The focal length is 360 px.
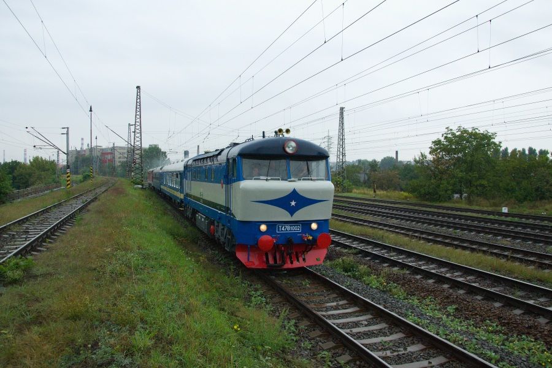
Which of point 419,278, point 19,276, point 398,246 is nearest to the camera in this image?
point 19,276

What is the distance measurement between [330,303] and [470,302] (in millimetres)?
3017

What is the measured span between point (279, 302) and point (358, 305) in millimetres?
1682

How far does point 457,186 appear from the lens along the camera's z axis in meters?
29.1

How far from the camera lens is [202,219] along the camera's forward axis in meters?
14.2

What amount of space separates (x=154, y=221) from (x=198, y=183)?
11.8 feet

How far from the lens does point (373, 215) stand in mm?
22250

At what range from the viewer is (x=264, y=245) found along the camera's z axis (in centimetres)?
851

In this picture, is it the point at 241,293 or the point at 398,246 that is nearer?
the point at 241,293

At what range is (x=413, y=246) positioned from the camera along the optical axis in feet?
42.4

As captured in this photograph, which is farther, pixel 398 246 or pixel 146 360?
pixel 398 246

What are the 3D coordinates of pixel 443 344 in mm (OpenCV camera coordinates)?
(2605, 2499, 5566)

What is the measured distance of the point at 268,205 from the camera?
8789 mm

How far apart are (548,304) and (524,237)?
763cm

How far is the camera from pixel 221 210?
11.0m

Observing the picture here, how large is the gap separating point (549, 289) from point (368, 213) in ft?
47.9

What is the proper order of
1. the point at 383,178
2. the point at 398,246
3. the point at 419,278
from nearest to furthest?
the point at 419,278
the point at 398,246
the point at 383,178

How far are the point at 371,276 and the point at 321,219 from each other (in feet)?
6.67

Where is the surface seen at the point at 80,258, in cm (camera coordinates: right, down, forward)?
(-502, 191, 916)

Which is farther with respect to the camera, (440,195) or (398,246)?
(440,195)

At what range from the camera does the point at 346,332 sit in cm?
619

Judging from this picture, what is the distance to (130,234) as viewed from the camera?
1176cm

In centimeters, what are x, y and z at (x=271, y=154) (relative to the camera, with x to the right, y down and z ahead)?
(-12, -75, 916)
